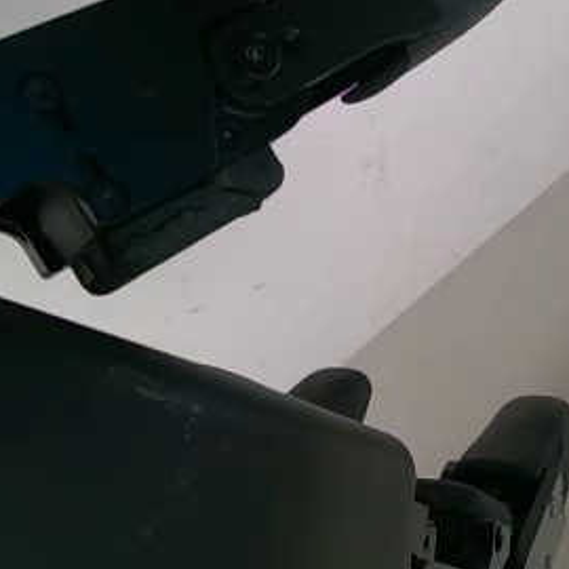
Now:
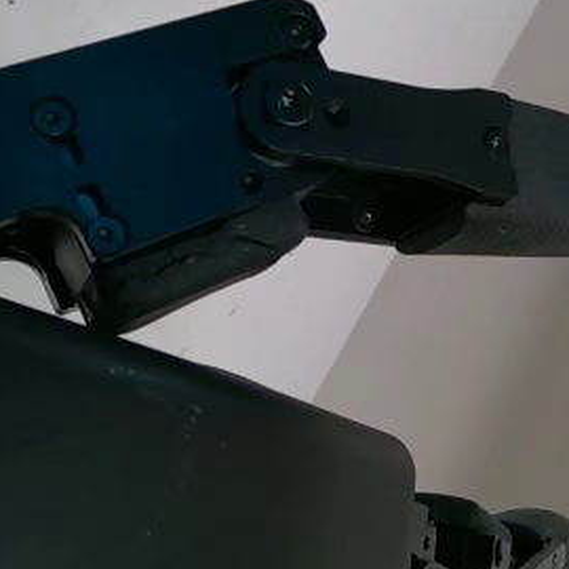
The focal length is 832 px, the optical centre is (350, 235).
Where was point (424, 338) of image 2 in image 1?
[442, 370]
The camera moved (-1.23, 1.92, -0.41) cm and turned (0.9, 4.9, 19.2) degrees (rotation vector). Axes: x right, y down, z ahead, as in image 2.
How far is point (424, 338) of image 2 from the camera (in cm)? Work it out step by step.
In image 1: (442, 370)
Lens distortion: small
With the camera's turn undone = (442, 370) rotated by (-0.9, -4.9, -19.2) degrees = (413, 356)
Shift in y = 356 - 338 = 18 px
Pixels from centre = 356 - 235 = 121 px
Depth = (focal length · move down - pixels from centre · move ahead) / shift = (832 · 1.92 - 121 · (-0.41)) / 18 = (1597.44 - (-49.61)) / 18 = 1647.05 / 18 = 91.5 cm
